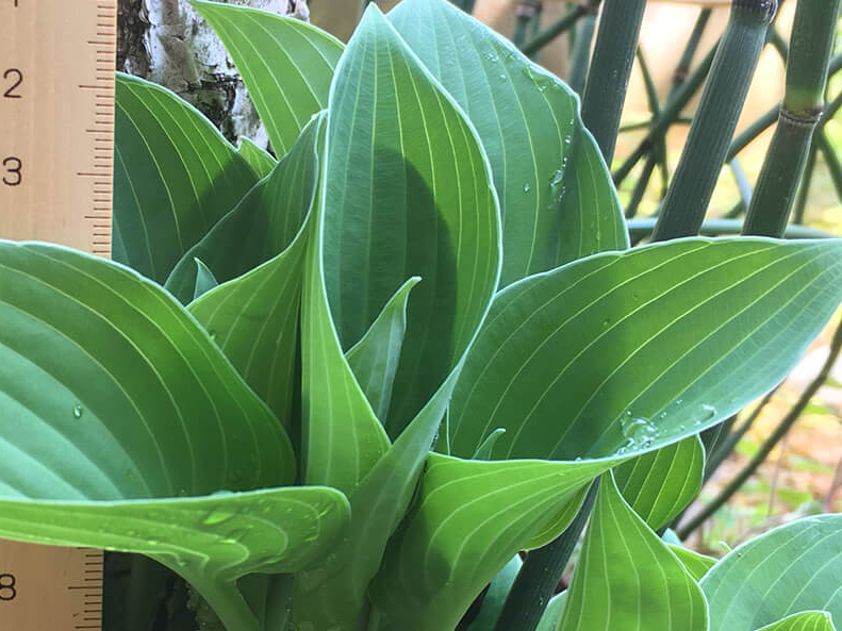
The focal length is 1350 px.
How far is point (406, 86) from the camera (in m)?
0.166
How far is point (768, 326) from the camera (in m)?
0.151
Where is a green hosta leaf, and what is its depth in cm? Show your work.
Position in the image: (406, 212)
Opposite edges: (377, 10), (419, 411)
Size in the image = √((419 − 377)² + (411 − 10)²) = 403 px
Real size ≈ 5.1 cm
Distance = focal length × real size / size in the image = 1350 × 5.1 / 403 = 17.1 cm
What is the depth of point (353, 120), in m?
0.168
